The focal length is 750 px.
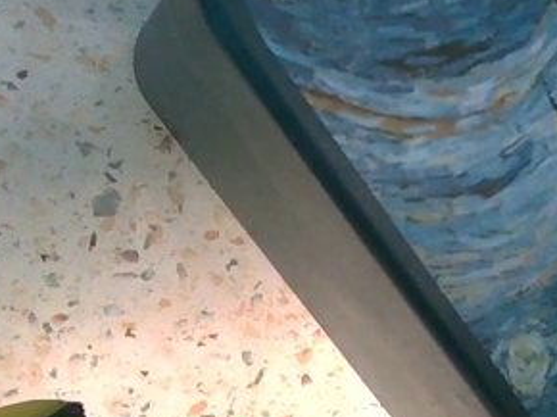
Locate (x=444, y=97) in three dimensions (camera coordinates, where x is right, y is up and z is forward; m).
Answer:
(0.018, 0.012, 0.078)

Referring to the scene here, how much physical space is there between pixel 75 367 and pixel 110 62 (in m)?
0.05

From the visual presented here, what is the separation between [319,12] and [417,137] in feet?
0.05

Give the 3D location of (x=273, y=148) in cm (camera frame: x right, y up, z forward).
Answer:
(0.0, 0.7, 8.3)

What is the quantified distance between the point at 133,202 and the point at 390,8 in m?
0.07

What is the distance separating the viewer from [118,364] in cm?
13.7

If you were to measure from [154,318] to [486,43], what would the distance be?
0.272 feet

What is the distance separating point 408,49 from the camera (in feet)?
0.25

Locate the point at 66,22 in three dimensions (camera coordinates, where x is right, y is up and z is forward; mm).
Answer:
(-35, 32, 133)

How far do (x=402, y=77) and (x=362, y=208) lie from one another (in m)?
0.01

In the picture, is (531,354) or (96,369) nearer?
(531,354)

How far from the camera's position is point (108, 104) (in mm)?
135

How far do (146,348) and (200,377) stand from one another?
11mm

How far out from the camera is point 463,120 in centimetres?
7.8

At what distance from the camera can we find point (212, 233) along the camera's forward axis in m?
0.14

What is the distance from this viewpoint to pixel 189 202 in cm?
13.9

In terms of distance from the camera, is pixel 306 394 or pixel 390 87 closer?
pixel 390 87

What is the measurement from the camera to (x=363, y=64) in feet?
0.25

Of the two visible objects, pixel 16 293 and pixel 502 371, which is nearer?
pixel 502 371

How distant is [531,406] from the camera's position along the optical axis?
8.0 centimetres

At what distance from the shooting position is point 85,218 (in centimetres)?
13.5
